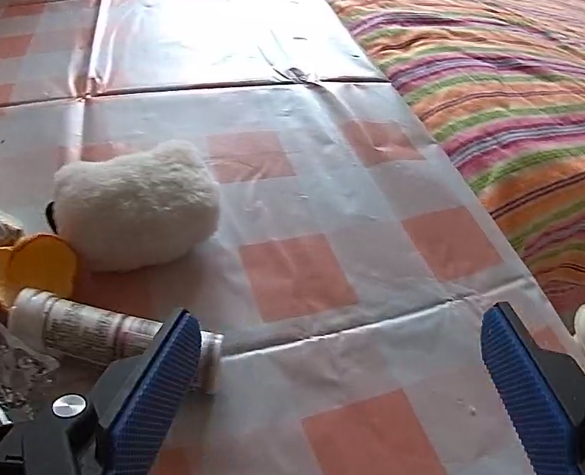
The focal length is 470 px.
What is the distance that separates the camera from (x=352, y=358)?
24.0 centimetres

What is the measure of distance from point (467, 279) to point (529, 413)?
0.215m

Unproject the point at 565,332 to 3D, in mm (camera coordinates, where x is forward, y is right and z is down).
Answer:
(266, 178, 68)

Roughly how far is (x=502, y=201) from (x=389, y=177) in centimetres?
11.3

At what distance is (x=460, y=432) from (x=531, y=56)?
1.815 feet

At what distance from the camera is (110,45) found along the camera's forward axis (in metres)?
0.423

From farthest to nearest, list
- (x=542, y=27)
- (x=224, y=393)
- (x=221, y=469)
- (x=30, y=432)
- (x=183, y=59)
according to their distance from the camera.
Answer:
1. (x=542, y=27)
2. (x=183, y=59)
3. (x=224, y=393)
4. (x=221, y=469)
5. (x=30, y=432)

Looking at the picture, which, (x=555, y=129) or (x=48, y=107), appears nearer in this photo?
(x=48, y=107)

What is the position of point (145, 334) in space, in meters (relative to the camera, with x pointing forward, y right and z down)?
(0.201, -0.067, 0.045)

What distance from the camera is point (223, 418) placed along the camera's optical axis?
20.9 centimetres

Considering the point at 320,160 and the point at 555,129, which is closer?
the point at 320,160

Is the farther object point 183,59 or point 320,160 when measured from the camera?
point 183,59

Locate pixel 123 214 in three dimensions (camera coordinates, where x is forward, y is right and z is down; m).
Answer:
(0.228, -0.087, -0.010)

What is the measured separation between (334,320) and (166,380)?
16.5 cm

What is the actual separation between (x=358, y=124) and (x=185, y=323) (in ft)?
1.019

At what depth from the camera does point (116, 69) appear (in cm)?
39.6

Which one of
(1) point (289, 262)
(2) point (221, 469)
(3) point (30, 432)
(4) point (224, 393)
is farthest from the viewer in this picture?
(1) point (289, 262)

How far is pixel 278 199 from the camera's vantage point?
31.4cm

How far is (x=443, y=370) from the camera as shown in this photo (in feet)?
0.789

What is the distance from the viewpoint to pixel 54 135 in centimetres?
32.1

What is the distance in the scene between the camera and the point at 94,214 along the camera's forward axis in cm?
22.5

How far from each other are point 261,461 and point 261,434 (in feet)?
0.045

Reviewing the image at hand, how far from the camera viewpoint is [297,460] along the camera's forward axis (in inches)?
7.87
